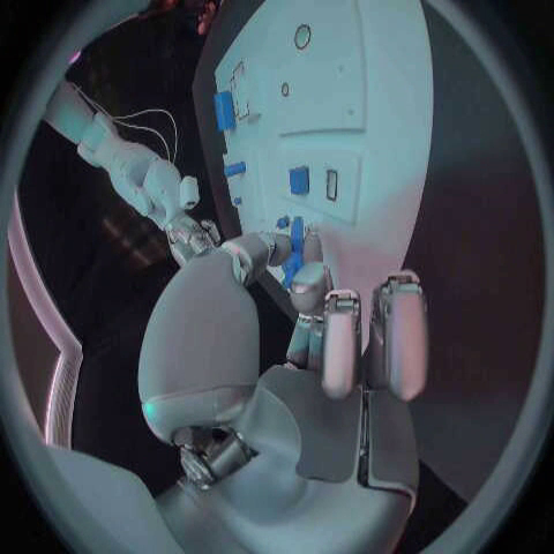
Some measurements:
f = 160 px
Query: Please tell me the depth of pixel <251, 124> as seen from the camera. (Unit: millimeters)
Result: 208
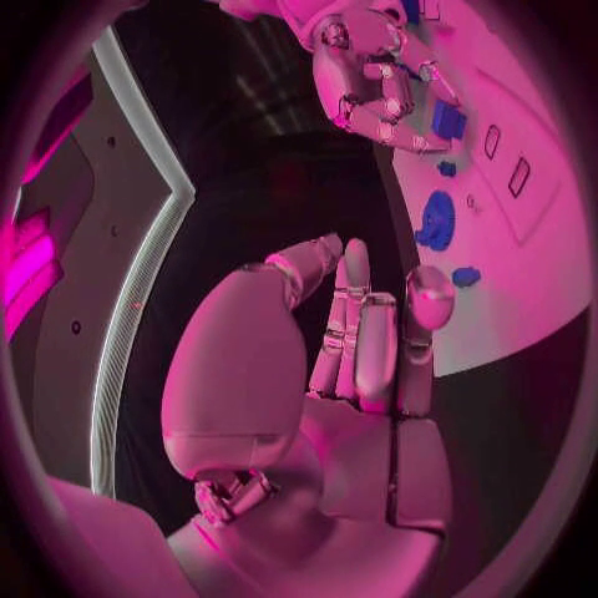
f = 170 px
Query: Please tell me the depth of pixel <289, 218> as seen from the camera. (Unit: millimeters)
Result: 908
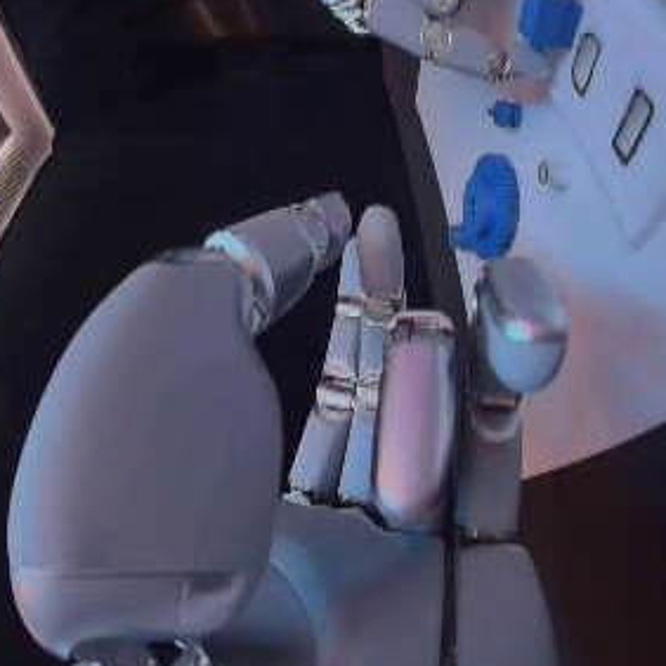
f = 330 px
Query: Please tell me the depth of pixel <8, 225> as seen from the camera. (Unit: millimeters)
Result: 962
